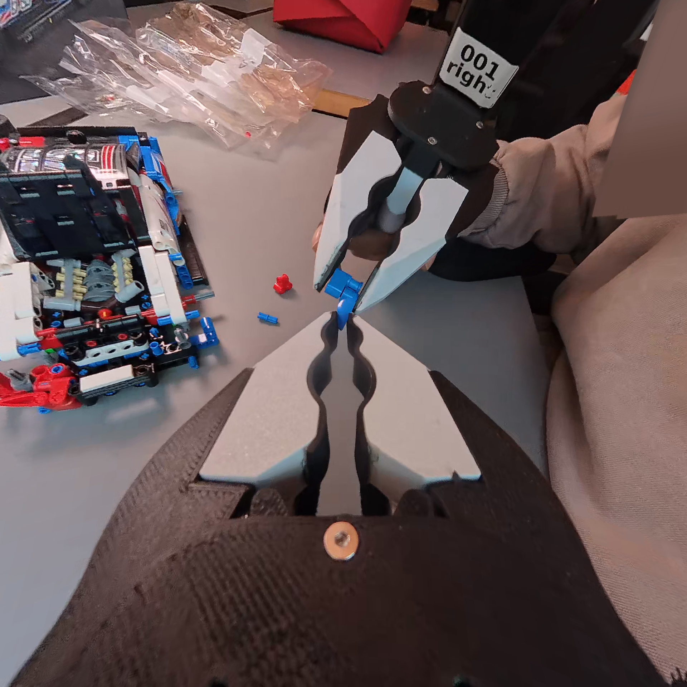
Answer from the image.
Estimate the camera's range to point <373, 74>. 622 mm
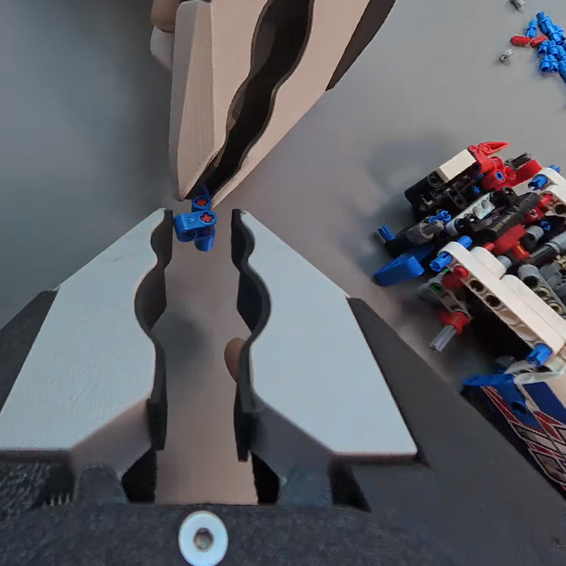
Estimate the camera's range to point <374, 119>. 238 mm
